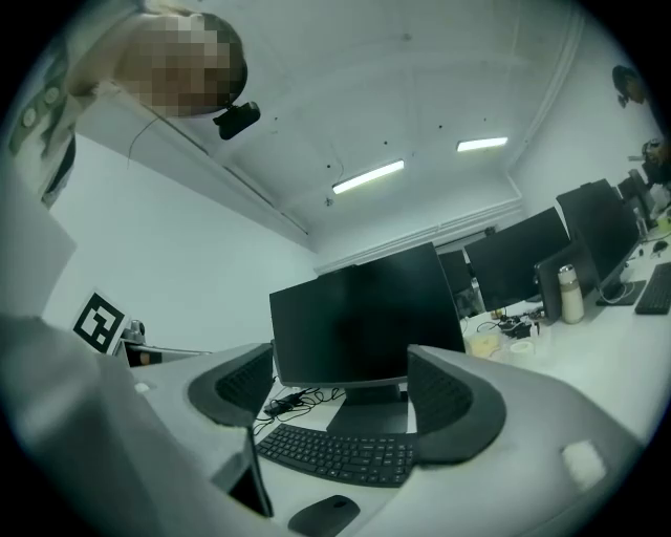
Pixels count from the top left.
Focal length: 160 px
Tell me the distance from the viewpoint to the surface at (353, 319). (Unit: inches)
about 15.8 inches
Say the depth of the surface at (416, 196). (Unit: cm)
about 317.9 centimetres
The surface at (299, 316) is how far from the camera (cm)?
about 46.9 centimetres
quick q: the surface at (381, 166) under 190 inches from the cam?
yes
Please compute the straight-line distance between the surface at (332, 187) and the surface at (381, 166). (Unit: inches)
about 32.2 inches
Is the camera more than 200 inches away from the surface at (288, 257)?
no
